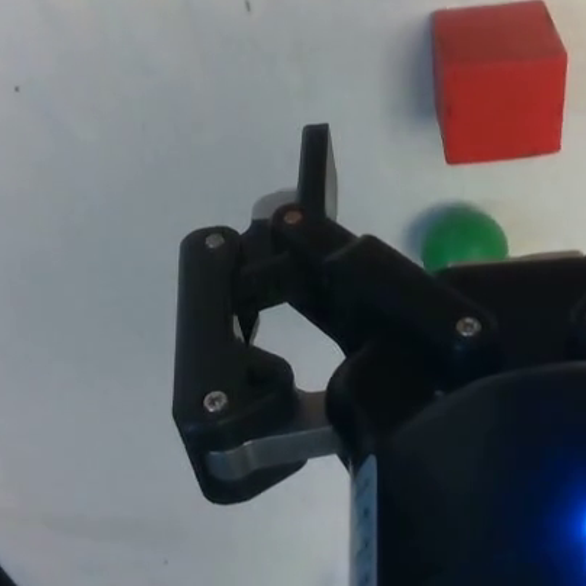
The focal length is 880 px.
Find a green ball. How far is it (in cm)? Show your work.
Location: (461, 234)
Edge pixels: (423, 243), (502, 229)
Size in pixels = sqrt((502 - 423)^2 + (243 - 229)^2) = 80 px
Real size: about 4.0 cm
Depth = focal length * real size / size in pixels = 880 * 4.0 / 80 = 44.0 cm
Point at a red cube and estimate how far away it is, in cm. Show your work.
Location: (501, 55)
Edge pixels: (494, 6), (508, 159)
Size in pixels = sqrt((508 - 494)^2 + (159 - 6)^2) = 154 px
Real size: about 6.7 cm
Depth = focal length * real size / size in pixels = 880 * 6.7 / 154 = 38.3 cm
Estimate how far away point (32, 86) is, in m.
0.400
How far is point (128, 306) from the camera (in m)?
0.494
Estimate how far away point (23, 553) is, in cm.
65.4
